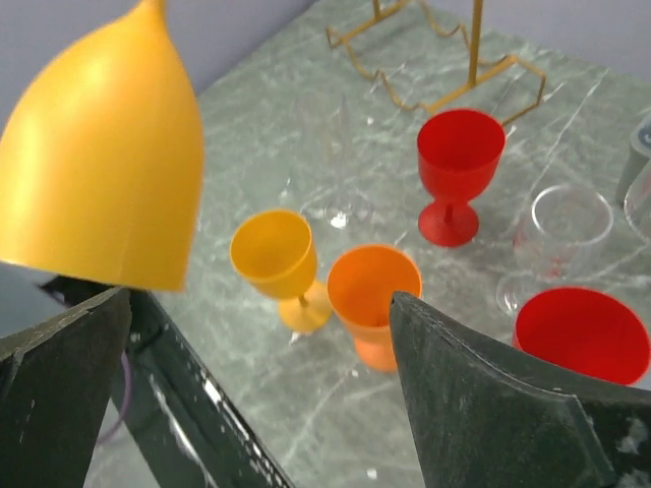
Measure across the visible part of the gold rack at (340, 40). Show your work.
Actual size ≈ 36.3 cm
Edges: (327, 39), (537, 68)
Apparent size = sqrt((537 - 327)^2 + (68 - 39)^2) = 212 px
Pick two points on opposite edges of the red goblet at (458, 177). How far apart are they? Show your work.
Actual size ≈ 7.0 cm
Edges: (420, 177), (492, 177)
Apparent size = 492 - 420 = 72 px
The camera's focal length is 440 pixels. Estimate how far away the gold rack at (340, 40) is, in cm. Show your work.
Distance from the camera = focal length * actual size / apparent size = 440 * 36.3 / 212 = 75.3 cm
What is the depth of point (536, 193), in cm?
56.9
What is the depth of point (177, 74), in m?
0.18
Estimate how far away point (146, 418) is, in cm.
56.3
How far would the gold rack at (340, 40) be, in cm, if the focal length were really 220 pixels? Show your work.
Distance from the camera = focal length * actual size / apparent size = 220 * 36.3 / 212 = 37.7 cm
